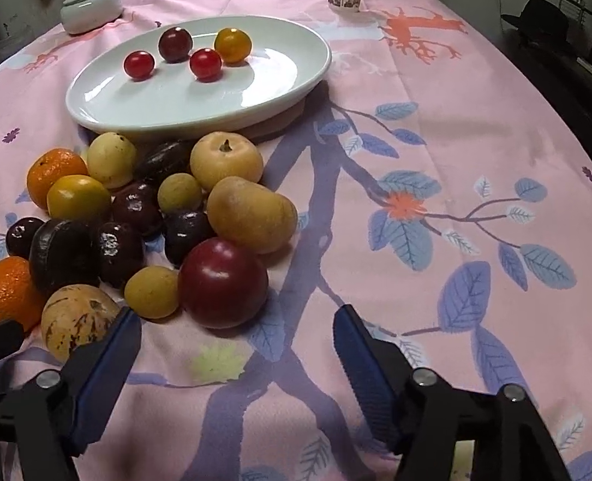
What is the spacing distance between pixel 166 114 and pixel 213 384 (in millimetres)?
224

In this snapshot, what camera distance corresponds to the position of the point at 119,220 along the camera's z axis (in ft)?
0.574

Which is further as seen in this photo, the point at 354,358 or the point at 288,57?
the point at 288,57

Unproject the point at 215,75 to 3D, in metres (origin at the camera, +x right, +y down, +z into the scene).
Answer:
(-0.075, -0.163, 0.296)

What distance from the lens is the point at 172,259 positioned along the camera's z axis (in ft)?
0.546

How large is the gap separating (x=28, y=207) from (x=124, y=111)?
0.412 feet

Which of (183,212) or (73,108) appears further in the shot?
(73,108)

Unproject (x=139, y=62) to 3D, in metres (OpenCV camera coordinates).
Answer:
(-0.155, -0.185, 0.283)

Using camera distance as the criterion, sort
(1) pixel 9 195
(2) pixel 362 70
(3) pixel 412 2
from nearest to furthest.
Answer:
(1) pixel 9 195, (2) pixel 362 70, (3) pixel 412 2

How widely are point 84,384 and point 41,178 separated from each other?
172 mm

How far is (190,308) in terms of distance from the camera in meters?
0.139

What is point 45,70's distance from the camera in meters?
0.364

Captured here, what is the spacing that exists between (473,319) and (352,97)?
214mm

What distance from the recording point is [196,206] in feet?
0.617

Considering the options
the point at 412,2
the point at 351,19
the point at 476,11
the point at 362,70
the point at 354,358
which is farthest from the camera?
the point at 476,11

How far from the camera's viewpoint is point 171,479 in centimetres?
9.1

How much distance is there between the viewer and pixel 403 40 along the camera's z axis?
0.365 meters

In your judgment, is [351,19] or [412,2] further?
[412,2]

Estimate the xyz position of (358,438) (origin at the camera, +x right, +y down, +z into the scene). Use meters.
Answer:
(0.027, 0.075, 0.111)

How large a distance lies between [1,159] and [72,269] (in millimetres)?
230

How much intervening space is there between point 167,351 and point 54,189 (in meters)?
0.117

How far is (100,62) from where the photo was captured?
11.38 inches

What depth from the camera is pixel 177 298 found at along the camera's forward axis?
0.485ft
